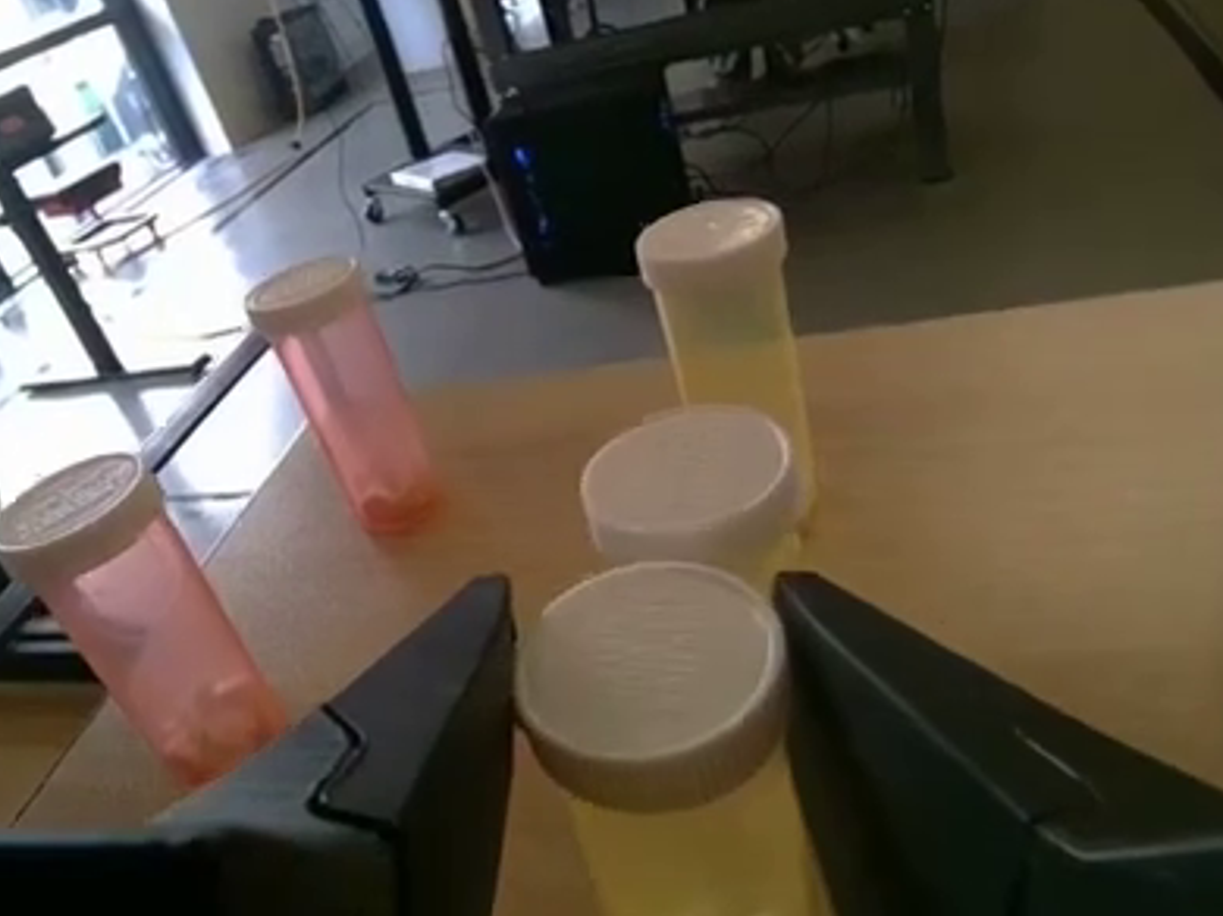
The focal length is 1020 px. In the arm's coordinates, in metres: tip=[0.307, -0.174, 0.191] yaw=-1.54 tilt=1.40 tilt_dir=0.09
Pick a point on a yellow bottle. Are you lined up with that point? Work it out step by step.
Yellow bottle: at (644, 814)
Where the gripper would land if it went straight down: (661, 613)
Error right in the image ≈ -0.005 m
Error up in the image ≈ -0.022 m
Image right, in the arm's axes = (cos(yaw), sin(yaw)) = (cos(-1.54), sin(-1.54)) = (0.031, -1.000)
Image up, in the arm's axes = (-sin(yaw), cos(yaw)) = (1.000, 0.031)
Move = error right * image right + error up * image up = -0.005 * (0.031, -1.000) + (-0.022) * (1.000, 0.031) = (-0.022, 0.004) m
Target = tip + move = (0.307, -0.174) + (-0.022, 0.004) = (0.285, -0.170) m
Length of the move = sqrt((-0.022)^2 + 0.004^2) = 0.022 m
Lined up (within 0.02 m)? 0.022 >= 0.02, so no
